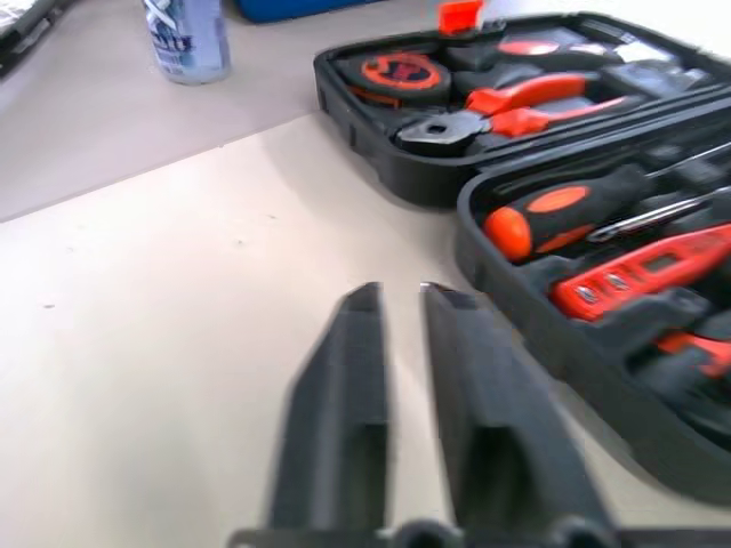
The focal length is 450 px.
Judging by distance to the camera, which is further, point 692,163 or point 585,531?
point 692,163

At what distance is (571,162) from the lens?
0.649 feet

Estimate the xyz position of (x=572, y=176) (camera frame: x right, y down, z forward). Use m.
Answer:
(0.091, -0.042, 0.196)

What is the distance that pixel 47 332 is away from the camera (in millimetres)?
151

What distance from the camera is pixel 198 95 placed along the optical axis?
10.43 inches

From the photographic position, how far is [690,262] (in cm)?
15.9

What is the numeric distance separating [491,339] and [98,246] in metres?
0.17

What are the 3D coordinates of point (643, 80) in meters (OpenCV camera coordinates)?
(0.161, -0.112, 0.259)

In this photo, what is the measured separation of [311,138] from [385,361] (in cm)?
18.9

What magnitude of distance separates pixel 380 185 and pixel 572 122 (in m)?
0.10

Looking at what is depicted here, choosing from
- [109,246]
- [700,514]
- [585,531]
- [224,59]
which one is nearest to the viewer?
[585,531]

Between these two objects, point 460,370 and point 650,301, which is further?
point 650,301

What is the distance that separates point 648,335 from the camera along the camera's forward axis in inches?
5.36

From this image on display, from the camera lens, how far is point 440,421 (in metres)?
0.07

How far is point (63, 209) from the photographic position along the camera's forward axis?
196 millimetres

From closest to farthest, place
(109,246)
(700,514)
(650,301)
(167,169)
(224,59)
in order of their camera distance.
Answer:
(700,514) → (650,301) → (109,246) → (167,169) → (224,59)

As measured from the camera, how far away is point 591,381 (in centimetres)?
13.4

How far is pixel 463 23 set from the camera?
29.4 cm

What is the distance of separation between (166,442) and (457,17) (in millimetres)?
297

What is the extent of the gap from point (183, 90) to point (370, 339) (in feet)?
0.84

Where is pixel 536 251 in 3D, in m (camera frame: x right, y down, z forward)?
(0.065, -0.008, 0.173)

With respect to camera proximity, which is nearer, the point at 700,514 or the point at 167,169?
the point at 700,514

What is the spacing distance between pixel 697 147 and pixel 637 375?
15.4cm
